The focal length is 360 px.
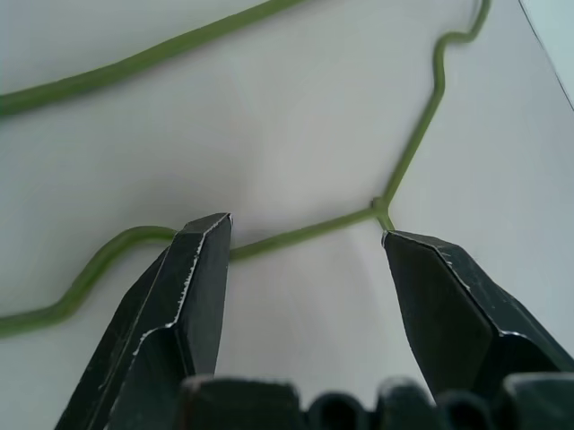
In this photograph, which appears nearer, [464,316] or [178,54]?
[464,316]

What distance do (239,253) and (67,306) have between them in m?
0.047

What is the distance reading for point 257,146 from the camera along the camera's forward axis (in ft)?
0.382

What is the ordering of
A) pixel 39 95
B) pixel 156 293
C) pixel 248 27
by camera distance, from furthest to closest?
pixel 248 27 > pixel 39 95 > pixel 156 293

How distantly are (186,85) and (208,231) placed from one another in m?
0.052

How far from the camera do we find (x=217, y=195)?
108 mm

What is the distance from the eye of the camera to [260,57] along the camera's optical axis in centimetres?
12.1

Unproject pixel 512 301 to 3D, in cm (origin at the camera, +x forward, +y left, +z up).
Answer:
(6.4, -4.2, -1.6)

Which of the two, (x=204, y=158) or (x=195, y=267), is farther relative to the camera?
(x=204, y=158)

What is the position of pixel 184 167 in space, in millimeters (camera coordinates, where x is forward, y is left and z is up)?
(103, 29, 14)

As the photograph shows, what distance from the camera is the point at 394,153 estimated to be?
0.493 feet

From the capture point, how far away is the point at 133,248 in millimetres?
96

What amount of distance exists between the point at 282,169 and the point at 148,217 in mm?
47

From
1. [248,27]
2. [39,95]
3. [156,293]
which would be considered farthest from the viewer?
[248,27]

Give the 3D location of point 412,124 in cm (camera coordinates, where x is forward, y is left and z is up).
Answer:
(15.8, -5.8, 4.1)

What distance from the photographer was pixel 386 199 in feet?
0.476

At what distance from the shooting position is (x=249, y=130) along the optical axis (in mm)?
116

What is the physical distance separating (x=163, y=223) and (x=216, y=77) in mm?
49

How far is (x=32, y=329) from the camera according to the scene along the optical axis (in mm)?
83

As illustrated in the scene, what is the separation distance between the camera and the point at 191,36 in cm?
11.0

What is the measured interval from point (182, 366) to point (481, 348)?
5.2cm
